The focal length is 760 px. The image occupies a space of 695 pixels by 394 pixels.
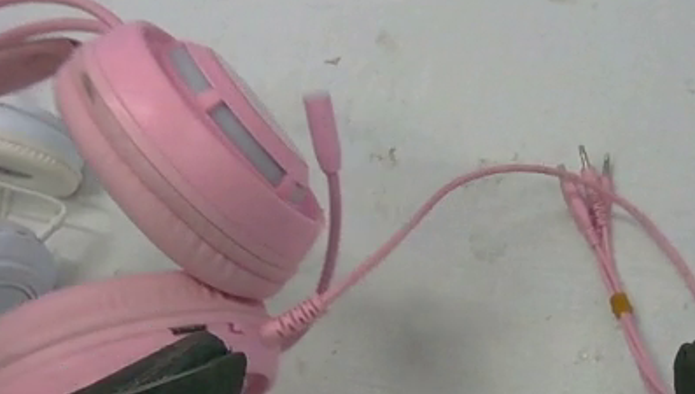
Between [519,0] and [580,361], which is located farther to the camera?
[519,0]

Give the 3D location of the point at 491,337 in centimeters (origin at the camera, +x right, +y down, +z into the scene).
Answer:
(7.7, 7.5, 39.6)

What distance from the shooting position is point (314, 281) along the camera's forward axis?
453 mm

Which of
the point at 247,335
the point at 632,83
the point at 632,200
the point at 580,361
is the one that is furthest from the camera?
the point at 632,83

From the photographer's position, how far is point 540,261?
0.41 meters

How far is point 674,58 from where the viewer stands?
441 millimetres

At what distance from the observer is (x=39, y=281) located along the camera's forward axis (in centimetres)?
48.3

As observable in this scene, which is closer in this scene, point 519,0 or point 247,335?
point 247,335

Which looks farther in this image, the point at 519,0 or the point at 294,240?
the point at 519,0

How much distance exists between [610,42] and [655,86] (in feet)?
0.15

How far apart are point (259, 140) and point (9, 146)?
0.30 m

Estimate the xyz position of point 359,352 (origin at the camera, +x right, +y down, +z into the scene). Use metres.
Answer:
(0.008, 0.086, 0.420)

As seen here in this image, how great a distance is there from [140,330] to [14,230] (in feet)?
0.85

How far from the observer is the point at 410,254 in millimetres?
439

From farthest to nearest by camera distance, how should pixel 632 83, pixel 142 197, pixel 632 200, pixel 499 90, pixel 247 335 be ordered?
pixel 499 90 → pixel 632 83 → pixel 632 200 → pixel 247 335 → pixel 142 197

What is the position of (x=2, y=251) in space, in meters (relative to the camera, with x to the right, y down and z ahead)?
(-0.197, 0.033, 0.473)

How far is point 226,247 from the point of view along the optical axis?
257 millimetres

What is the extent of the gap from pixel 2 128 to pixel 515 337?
1.117ft

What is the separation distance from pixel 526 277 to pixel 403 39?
20.1 centimetres

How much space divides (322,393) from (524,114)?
204mm

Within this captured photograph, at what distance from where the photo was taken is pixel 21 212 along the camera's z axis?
22.46 inches

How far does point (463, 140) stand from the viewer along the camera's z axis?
46.6 centimetres

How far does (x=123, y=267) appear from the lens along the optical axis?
0.51 metres
